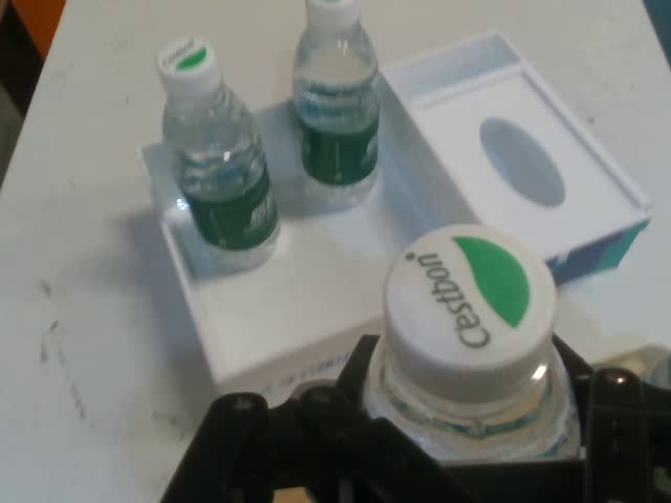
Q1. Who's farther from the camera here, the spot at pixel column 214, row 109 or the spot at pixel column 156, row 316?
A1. spot at pixel column 156, row 316

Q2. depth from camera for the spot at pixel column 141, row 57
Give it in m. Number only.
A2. 0.634

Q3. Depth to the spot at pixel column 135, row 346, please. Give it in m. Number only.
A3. 0.457

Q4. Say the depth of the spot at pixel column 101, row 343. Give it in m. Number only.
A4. 0.460

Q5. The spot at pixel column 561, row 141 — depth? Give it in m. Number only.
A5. 0.458

